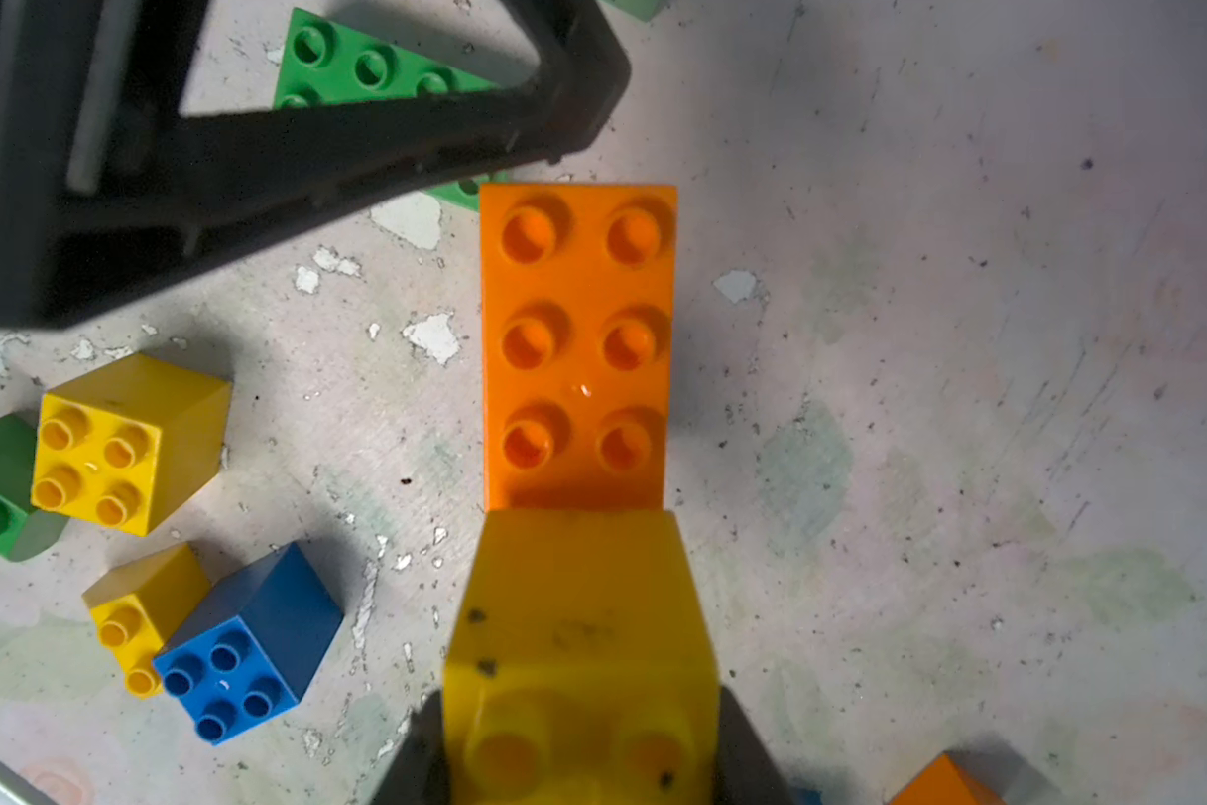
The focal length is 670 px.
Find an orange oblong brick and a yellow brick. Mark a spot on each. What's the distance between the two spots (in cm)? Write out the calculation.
Orange oblong brick: pixel (576, 244), depth ~ 10.4 cm
Yellow brick: pixel (583, 670), depth ~ 7.5 cm
Gap in the image plane ~ 4.8 cm
Depth gap = 10.4 - 7.5 = 2.9 cm
Distance = sqrt(gap in the image plane**2 + depth gap**2) = sqrt(4.8**2 + 2.9**2) = 5.6 cm
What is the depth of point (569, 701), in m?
0.075
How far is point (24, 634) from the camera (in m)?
0.237
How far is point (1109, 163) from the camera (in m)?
0.199
